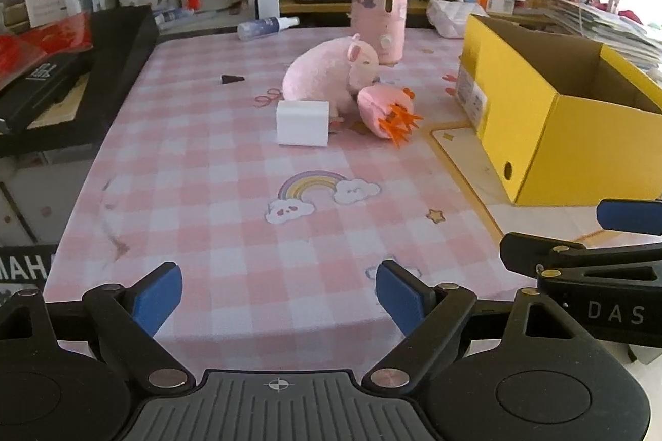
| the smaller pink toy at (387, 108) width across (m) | 0.062 |
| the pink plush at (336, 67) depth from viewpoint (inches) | 14.4 |
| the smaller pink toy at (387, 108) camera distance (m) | 0.353 |
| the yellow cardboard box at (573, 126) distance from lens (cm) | 24.1 |
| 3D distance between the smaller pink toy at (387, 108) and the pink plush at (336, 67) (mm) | 65 |
